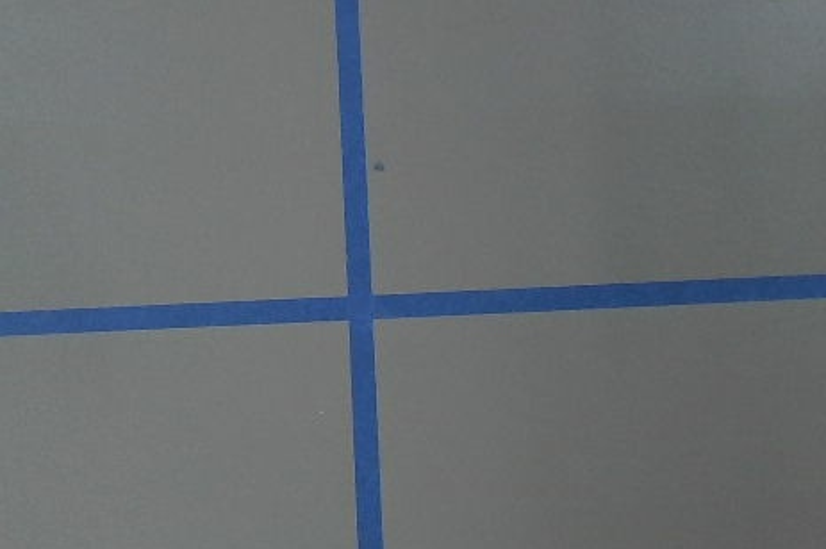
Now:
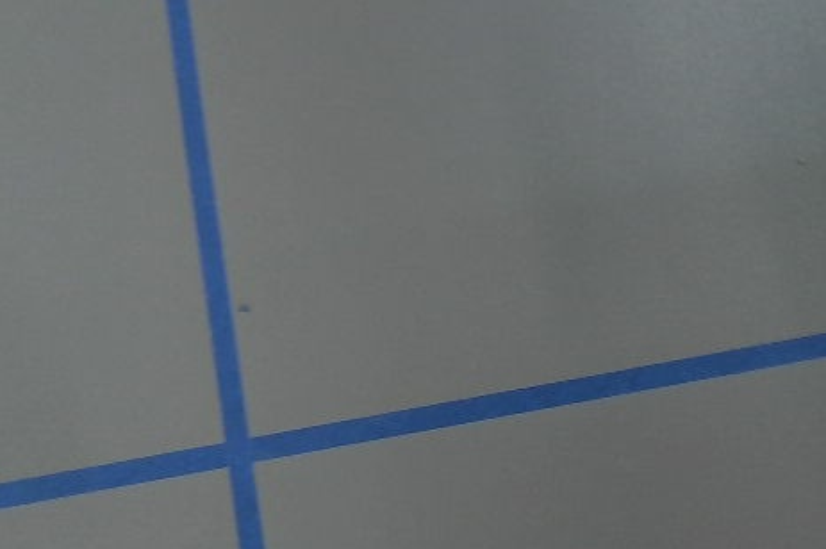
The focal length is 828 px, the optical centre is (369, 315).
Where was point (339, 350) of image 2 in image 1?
[471, 221]
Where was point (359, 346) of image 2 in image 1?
[491, 220]
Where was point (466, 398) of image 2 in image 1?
[590, 284]
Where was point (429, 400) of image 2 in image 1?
[553, 281]
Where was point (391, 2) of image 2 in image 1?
out of view
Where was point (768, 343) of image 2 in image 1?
out of view
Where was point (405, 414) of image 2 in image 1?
[529, 292]
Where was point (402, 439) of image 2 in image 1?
[522, 316]
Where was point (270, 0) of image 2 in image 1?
out of view
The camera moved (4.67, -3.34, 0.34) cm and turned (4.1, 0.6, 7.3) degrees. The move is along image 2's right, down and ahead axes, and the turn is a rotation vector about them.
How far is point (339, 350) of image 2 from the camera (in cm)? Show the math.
Match in image 1: (471, 221)
Lens distortion: small
Without the rotation = (471, 221) rotated by (-4.1, -0.6, -7.3) degrees = (453, 269)
Disparity in x = 453 - 339 = 114 px
Pixels from centre = 453 - 369 = 84 px
Depth = (focal length · move right - pixels from centre · move ahead) / disparity = (828 · 4.67 - 84 · 0.34) / 114 = (3866.76 - 28.56) / 114 = 3838.2 / 114 = 33.7 cm
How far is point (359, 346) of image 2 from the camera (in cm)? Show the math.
Match in image 1: (491, 220)
Lens distortion: small
Without the rotation = (491, 220) rotated by (-4.1, -0.6, -7.3) degrees = (472, 266)
Disparity in x = 472 - 359 = 113 px
Pixels from centre = 472 - 369 = 103 px
Depth = (focal length · move right - pixels from centre · move ahead) / disparity = (828 · 4.67 - 103 · 0.34) / 113 = (3866.76 - 35.02) / 113 = 3831.74 / 113 = 33.9 cm
